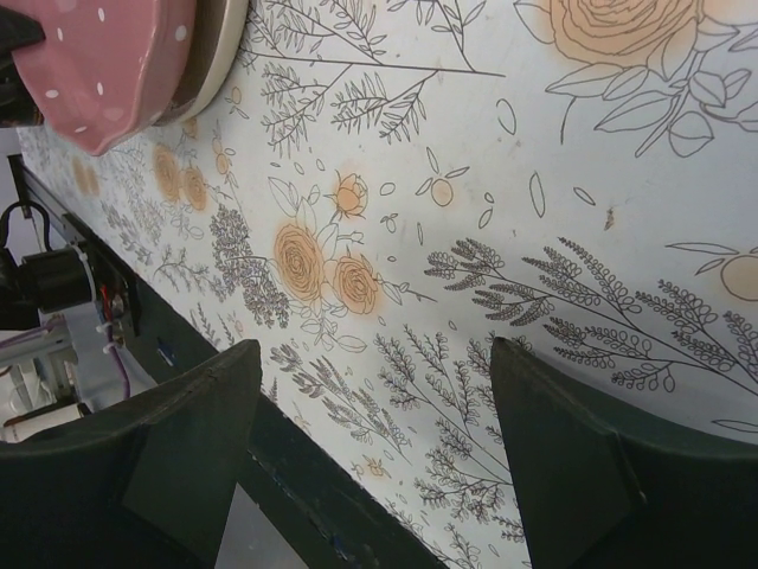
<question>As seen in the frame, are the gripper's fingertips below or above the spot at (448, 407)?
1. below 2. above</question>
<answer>2</answer>
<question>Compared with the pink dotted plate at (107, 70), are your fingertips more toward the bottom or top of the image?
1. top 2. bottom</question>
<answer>2</answer>
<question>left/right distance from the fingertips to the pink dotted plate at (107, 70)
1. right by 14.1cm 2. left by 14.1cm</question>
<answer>2</answer>
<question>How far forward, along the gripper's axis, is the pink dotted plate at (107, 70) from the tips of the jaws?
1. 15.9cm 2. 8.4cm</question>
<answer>1</answer>
